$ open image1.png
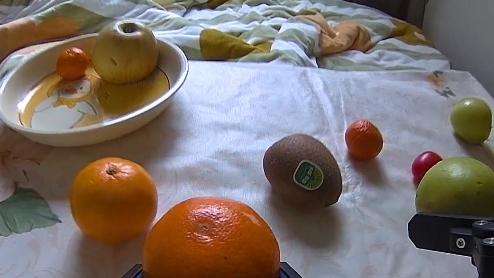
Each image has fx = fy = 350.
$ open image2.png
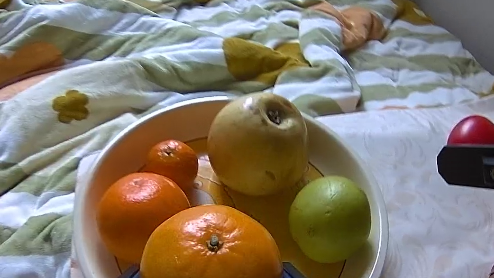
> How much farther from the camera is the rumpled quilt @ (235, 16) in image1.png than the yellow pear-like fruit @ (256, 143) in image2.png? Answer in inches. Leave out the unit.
30.2
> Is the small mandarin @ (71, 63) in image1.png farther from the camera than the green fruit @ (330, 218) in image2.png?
yes
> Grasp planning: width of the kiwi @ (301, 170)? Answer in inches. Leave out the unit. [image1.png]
2.0
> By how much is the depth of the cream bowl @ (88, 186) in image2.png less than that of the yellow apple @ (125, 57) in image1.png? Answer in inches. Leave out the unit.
4.0
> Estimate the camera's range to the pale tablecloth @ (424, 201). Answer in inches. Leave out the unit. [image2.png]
10.0
